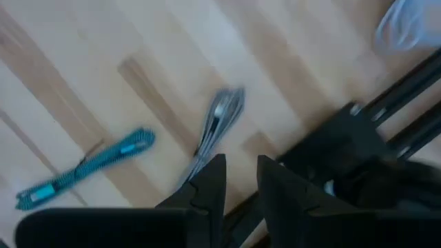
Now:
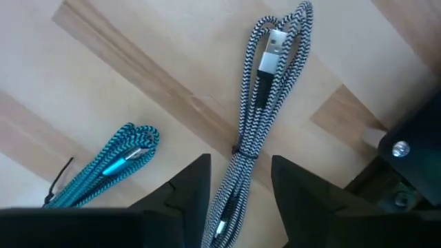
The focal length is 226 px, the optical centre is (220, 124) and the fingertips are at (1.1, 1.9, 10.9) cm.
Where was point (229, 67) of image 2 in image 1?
[199, 109]
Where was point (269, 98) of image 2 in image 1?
[216, 129]
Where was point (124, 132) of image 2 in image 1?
[138, 131]
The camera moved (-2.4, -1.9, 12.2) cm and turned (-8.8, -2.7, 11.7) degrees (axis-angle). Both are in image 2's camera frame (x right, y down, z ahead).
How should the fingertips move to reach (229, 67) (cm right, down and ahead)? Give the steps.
Match in image 1: (199, 109)
Lens distortion: small
Corrected for the turn = (199, 109) rotated by (8.8, 2.7, -11.7) degrees = (203, 77)
Parallax in x = 203 − 229 = -26 px
Pixels from centre = 203 − 220 = -17 px
Depth = (focal length × move right − pixels from centre × move ahead) ÷ parallax = (226 × (-2.4) − (-17) × 12.2) ÷ (-26) = (-542.4 − (-207.4)) ÷ (-26) = -335 ÷ (-26) = 12.9 cm
Right of the camera = (x − centre x) × depth ÷ focal length = (229 − 220) × 12.9 ÷ 226 = 0.5 cm
Down from the camera = (y − centre y) × depth ÷ focal length = (67 − 124) × 12.9 ÷ 226 = -3.3 cm
From the fingertips = (right, down, depth) − fingertips = (0.5, -3.3, 12.9) − (1.1, 1.9, 10.9) = (-0.6, -5.2, 2.0) cm
Is that point where the fingertips would close? no
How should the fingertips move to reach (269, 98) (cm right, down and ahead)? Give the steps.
Match in image 1: (216, 129)
Lens distortion: small
Corrected for the turn = (216, 129) rotated by (8.8, 2.7, -11.7) degrees = (224, 94)
Parallax in x = 224 − 269 = -45 px
Pixels from centre = 224 − 220 = 4 px
Depth = (focal length × move right − pixels from centre × move ahead) ÷ parallax = (226 × (-2.4) − 4 × 12.2) ÷ (-45) = (-542.4 − 48.8) ÷ (-45) = -591.2 ÷ (-45) = 13.1 cm
Right of the camera = (x − centre x) × depth ÷ focal length = (269 − 220) × 13.1 ÷ 226 = 2.8 cm
Down from the camera = (y − centre y) × depth ÷ focal length = (98 − 124) × 13.1 ÷ 226 = -1.5 cm
From the fingertips = (right, down, depth) − fingertips = (2.8, -1.5, 13.1) − (1.1, 1.9, 10.9) = (1.7, -3.4, 2.2) cm
Is that point where the fingertips would close? no
